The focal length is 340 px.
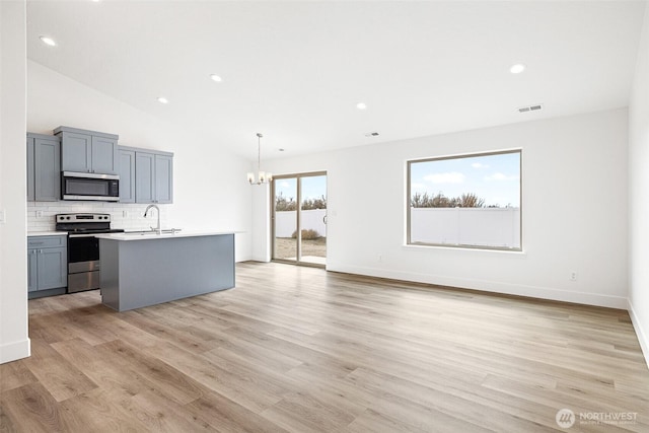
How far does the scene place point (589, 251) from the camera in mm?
4312

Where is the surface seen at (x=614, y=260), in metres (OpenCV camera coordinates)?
(3.59, 0.54, 4.17)

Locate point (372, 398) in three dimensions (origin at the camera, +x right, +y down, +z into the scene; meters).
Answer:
(0.31, 1.16, 2.16)

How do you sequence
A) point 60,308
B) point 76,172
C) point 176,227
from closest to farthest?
point 60,308 < point 76,172 < point 176,227

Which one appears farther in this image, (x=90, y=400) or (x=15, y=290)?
(x=15, y=290)

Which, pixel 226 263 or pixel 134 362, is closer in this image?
pixel 134 362

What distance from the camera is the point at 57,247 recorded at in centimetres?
495

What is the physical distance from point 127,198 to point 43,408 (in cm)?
435

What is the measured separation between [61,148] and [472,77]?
5762mm

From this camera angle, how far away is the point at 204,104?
5.66 meters

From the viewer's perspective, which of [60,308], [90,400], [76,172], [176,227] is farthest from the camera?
[176,227]

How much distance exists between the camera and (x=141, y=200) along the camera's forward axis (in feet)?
19.6

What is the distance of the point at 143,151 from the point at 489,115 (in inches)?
224

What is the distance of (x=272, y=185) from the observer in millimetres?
8336

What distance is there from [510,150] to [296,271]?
4.39m

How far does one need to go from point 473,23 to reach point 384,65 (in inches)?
40.8

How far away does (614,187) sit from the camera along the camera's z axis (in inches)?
163

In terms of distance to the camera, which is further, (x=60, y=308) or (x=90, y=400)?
(x=60, y=308)

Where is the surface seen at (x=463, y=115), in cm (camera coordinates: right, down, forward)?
(198, -144, 478)

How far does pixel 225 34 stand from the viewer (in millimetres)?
3707

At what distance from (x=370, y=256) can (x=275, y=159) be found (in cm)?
342

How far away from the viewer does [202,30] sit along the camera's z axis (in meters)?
3.71

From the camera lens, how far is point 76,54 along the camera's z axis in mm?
4668
